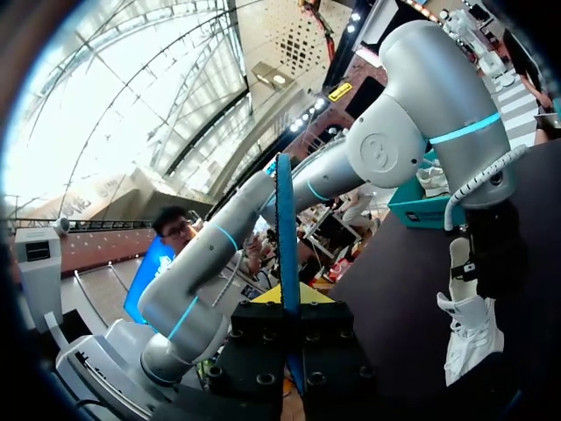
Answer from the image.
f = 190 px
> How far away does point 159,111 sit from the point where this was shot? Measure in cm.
351.3 cm
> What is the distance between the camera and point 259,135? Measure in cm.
662.1 cm
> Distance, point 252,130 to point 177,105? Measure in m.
3.064 m
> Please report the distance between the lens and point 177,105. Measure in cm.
393.6 cm
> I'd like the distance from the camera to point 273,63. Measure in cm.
475.9 cm
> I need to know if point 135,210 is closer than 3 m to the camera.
No
